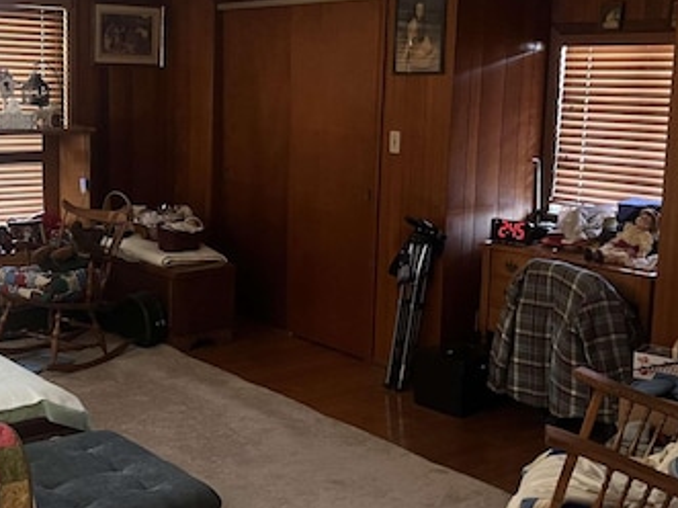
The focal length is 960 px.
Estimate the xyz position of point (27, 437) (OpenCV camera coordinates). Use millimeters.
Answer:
(-1044, 616, 3177)

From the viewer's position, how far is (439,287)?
498cm

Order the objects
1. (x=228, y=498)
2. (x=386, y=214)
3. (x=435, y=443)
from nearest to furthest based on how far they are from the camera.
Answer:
(x=228, y=498), (x=435, y=443), (x=386, y=214)

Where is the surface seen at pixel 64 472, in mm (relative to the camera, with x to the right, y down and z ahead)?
(-816, 649, 2831)

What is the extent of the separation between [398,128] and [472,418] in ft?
5.01

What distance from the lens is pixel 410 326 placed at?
16.3ft

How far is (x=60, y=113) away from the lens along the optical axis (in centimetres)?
574

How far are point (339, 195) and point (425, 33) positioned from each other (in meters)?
1.08

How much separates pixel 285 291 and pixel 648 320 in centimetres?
230

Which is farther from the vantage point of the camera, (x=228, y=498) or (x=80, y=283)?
(x=80, y=283)

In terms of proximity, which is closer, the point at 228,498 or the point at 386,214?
the point at 228,498

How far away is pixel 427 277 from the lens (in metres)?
4.88

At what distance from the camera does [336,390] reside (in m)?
4.93

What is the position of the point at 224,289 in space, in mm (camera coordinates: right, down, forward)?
(-677, 210, 5637)

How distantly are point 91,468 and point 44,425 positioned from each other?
0.43m

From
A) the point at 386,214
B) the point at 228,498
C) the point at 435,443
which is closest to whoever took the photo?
the point at 228,498

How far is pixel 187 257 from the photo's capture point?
5502 millimetres

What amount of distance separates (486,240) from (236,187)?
1.81 meters

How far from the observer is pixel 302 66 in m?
5.60

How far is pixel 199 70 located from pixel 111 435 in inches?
136

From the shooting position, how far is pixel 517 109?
16.8ft

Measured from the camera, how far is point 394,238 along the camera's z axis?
5.19 meters

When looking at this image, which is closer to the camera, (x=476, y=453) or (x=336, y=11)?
(x=476, y=453)
